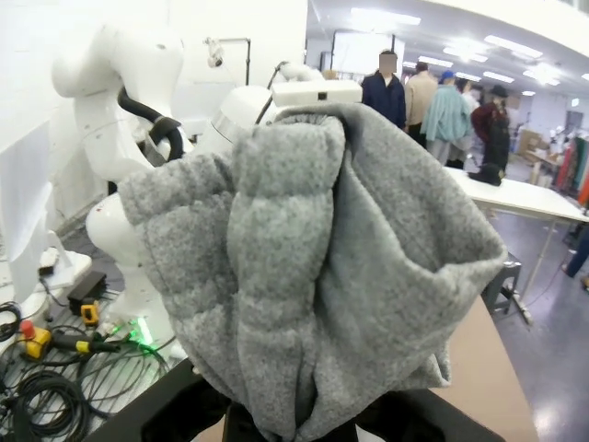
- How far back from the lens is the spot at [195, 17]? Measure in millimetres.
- ~3316 millimetres.
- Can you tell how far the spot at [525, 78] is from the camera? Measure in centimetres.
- ~470.4 centimetres.
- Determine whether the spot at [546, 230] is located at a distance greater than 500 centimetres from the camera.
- No.
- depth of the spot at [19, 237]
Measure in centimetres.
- ~60.6 centimetres.
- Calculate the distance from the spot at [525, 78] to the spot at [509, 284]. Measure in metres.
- ~4.989 metres.
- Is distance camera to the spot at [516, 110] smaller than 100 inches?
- No.
